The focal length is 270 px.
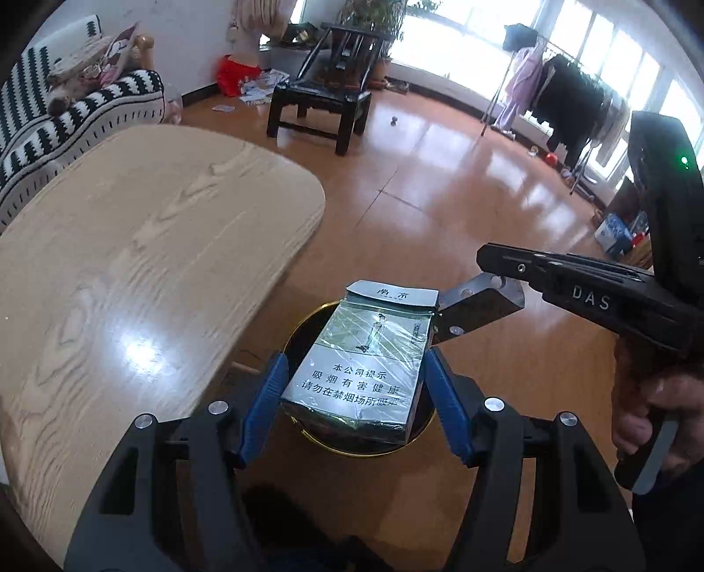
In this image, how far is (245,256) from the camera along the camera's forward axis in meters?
0.21

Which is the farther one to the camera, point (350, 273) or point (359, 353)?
point (350, 273)

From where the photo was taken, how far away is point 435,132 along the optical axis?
171.8cm

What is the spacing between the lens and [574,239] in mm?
1405

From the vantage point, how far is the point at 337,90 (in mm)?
1068

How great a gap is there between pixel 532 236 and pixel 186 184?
4.963ft

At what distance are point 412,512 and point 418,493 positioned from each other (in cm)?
5.3

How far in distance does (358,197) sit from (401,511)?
1035 mm

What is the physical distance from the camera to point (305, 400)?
10.2 centimetres

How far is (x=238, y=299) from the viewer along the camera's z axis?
19.0 cm

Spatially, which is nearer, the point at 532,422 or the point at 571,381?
the point at 532,422

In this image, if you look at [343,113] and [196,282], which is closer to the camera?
[196,282]

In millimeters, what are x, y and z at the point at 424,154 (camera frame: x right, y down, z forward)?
(415, -758, 1406)

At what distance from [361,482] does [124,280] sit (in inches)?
22.93

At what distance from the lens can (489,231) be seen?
43.66 inches

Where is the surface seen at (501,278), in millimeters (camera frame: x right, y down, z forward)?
(102, -4, 166)

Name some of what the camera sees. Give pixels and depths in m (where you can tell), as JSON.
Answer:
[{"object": "cigarette pack", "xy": [361, 365], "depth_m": 0.114}, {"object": "striped sofa", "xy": [66, 115]}, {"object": "light wooden table", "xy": [145, 247], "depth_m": 0.195}, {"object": "clothes rack", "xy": [568, 110]}, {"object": "black chair", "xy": [326, 93], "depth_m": 1.025}]

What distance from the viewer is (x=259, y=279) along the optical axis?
0.20 m
